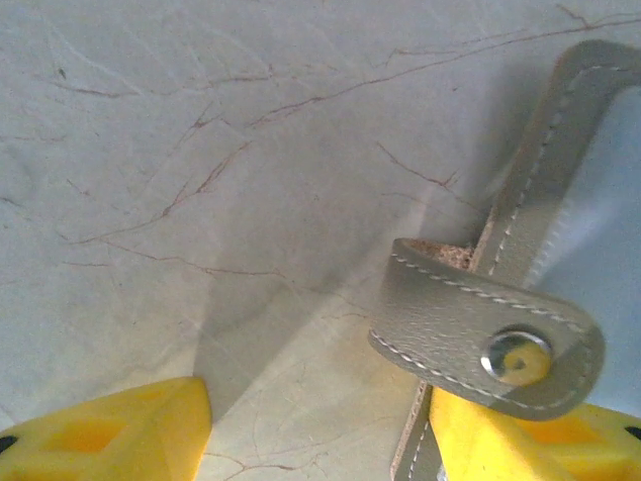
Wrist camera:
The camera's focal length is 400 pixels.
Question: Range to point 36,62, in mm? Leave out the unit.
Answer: 68

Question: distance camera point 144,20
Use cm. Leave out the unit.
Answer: 6.7

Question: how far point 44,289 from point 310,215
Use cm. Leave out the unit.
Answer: 5.6

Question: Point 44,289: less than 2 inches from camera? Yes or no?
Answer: no

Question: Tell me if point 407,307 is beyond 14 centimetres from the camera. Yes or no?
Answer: no

